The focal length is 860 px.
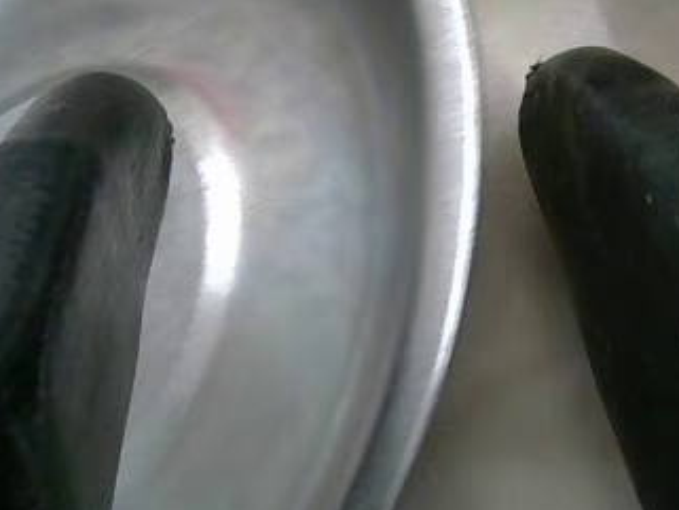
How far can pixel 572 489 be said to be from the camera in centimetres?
8.7

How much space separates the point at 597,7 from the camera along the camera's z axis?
0.113m

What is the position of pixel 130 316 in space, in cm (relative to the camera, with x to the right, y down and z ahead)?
(-2.1, 0.6, 8.5)

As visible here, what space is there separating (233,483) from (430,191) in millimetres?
52

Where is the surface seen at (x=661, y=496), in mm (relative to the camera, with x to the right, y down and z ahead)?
(27, 20, 73)

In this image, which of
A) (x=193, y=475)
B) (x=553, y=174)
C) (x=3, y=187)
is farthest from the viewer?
(x=193, y=475)

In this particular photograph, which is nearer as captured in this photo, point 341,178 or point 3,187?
point 3,187

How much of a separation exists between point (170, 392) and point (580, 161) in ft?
0.230

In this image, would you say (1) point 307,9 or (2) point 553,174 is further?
(1) point 307,9

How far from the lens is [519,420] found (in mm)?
93

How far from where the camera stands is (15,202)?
0.065 m

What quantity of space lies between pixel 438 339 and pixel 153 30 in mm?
105

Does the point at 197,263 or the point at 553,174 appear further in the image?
the point at 197,263

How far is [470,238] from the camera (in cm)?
7.9

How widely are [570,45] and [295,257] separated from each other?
0.048m

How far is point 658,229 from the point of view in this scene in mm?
68

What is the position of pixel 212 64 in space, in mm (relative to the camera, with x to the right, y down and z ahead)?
(-22, -33, 144)

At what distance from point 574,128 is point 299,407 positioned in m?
0.051

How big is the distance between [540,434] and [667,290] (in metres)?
0.028

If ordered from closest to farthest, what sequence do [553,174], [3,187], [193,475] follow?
[3,187] < [553,174] < [193,475]

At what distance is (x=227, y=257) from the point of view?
12.9 centimetres

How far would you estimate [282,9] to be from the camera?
0.133 m

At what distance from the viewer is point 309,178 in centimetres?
12.4
